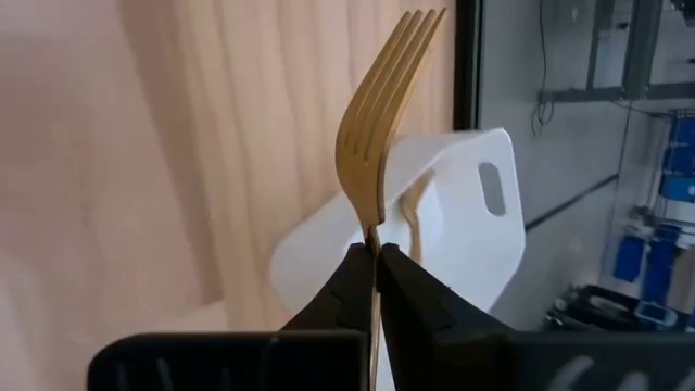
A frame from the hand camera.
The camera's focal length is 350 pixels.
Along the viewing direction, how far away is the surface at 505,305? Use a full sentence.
The distance from the camera to the surface at 505,305 is 101.0 inches.

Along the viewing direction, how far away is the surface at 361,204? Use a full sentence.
The distance from the camera to the surface at 361,204 is 3.9 inches.

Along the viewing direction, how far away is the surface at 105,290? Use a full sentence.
The distance from the camera to the surface at 105,290 is 7.1 inches.

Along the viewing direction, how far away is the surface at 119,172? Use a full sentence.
The distance from the camera to the surface at 119,172 is 6.9 inches.

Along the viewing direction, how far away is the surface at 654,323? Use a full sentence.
The distance from the camera to the surface at 654,323 is 112.3 inches.

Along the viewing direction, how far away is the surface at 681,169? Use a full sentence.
The distance from the camera to the surface at 681,169 is 159.7 inches.

